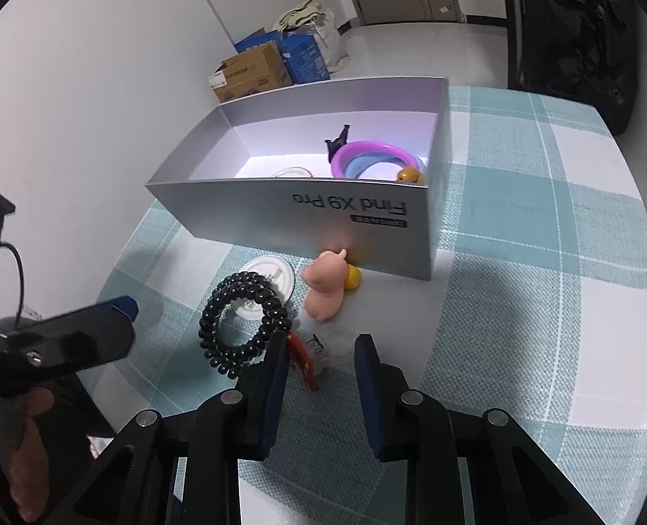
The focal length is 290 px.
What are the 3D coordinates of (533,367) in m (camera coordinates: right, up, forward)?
(0.093, -0.046, 0.095)

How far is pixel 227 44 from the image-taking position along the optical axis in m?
0.96

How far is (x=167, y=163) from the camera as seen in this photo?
0.18m

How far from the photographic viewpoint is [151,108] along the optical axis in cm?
79.4

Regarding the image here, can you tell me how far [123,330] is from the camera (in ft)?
0.26

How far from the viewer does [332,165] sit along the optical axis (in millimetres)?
163

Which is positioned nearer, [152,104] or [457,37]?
[152,104]

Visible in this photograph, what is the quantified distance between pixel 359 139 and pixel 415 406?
0.575 ft

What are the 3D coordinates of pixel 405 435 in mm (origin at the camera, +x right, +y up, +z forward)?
(22, -47, 66)

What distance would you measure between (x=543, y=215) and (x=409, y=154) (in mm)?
92

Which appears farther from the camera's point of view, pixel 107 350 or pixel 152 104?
pixel 152 104

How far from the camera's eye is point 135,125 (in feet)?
2.51

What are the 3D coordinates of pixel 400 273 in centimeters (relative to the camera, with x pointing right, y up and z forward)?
(3.8, -0.5, 14.0)

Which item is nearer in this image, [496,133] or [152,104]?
[496,133]

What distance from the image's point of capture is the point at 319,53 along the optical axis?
1.12 metres

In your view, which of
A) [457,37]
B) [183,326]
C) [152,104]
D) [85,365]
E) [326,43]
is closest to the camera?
[85,365]

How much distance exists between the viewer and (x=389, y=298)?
138mm

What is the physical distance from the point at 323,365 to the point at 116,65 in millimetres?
1109

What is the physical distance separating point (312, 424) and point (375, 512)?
52 mm

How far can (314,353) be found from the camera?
0.416 feet

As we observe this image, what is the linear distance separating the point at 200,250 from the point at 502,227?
0.670 feet

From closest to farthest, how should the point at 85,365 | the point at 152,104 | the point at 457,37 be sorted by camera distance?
1. the point at 85,365
2. the point at 152,104
3. the point at 457,37

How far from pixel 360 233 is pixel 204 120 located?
0.555ft
